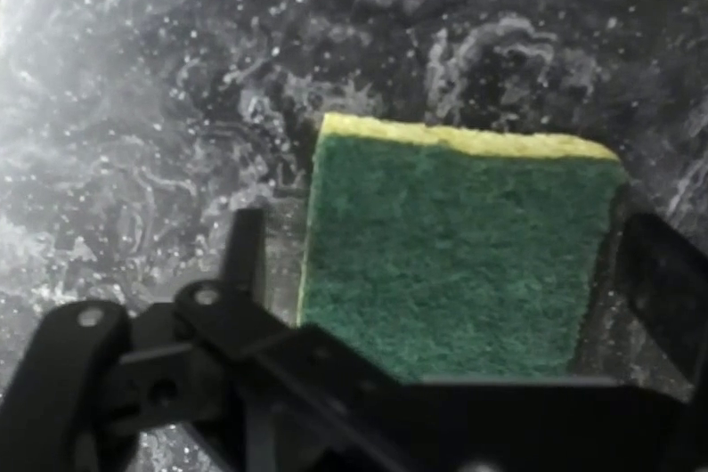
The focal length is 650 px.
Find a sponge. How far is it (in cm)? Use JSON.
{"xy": [458, 250], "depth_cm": 16.5}
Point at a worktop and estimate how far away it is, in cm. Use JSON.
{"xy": [155, 8], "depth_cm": 15.0}
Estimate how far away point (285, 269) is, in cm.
17.8
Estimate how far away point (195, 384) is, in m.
0.111
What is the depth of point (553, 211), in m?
0.162
